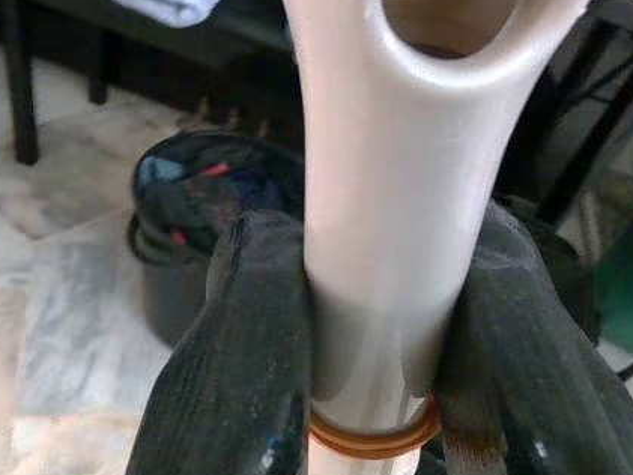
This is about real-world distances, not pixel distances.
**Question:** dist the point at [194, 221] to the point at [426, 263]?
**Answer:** They're about 75.8 cm apart.

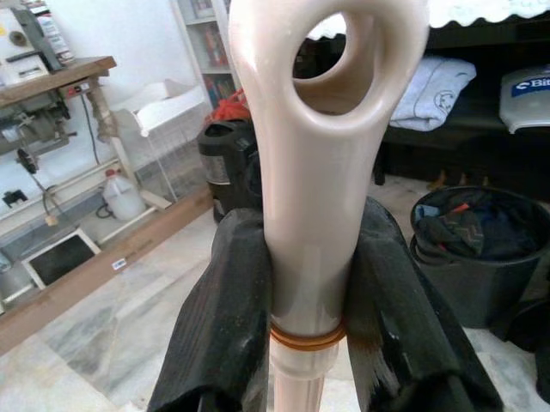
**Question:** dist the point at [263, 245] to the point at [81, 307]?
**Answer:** They're about 139.0 cm apart.

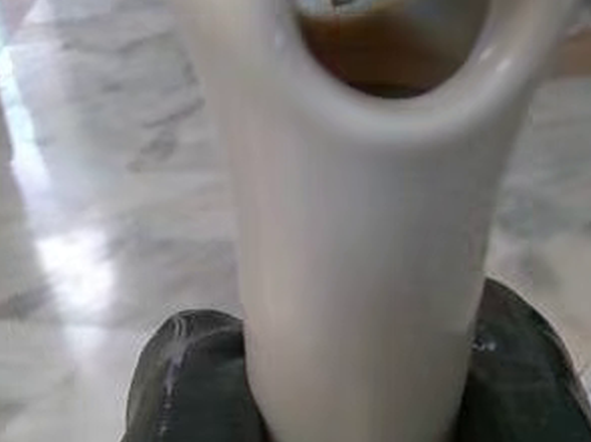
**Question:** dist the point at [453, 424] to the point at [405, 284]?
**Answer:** They're about 2.0 cm apart.

